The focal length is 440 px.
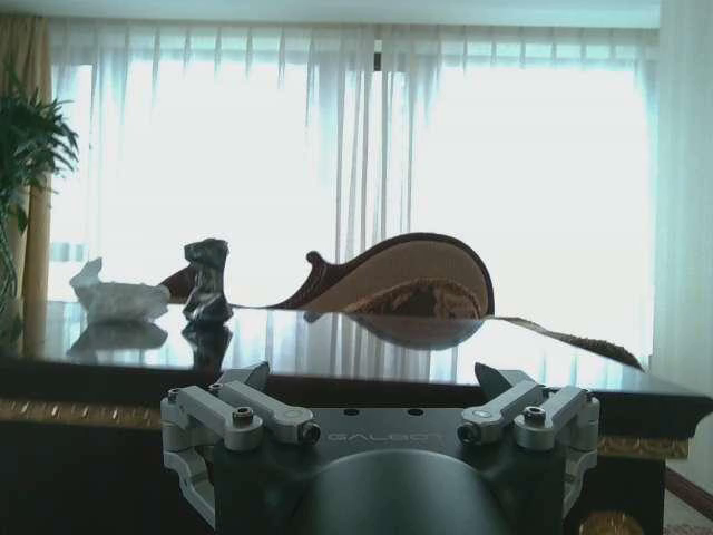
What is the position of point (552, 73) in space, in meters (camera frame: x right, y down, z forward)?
(1.188, -1.170, 2.562)

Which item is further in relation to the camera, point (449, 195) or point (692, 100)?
point (449, 195)

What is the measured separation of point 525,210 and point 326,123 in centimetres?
127.4

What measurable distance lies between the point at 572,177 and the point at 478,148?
570 mm

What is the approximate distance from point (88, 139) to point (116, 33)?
2.199 ft

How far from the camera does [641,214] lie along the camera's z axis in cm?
251.5

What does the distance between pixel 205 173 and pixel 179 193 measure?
0.20m

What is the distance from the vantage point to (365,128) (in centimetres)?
258.7

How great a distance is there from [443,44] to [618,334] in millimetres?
1979

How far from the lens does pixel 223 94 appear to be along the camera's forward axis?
261.1 centimetres

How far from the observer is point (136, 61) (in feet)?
8.65

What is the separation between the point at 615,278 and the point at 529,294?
50.6cm

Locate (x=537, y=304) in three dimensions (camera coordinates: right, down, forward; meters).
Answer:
(1.078, 0.200, 2.519)

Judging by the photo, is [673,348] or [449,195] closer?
[673,348]

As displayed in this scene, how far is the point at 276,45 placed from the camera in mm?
2609

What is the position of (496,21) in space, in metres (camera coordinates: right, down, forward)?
(0.778, -1.337, 2.324)

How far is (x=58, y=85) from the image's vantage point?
8.684 feet

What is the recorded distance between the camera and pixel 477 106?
2.58 m

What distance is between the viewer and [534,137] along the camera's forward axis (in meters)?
2.55

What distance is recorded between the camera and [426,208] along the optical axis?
256.4 centimetres

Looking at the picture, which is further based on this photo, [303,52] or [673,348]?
[303,52]
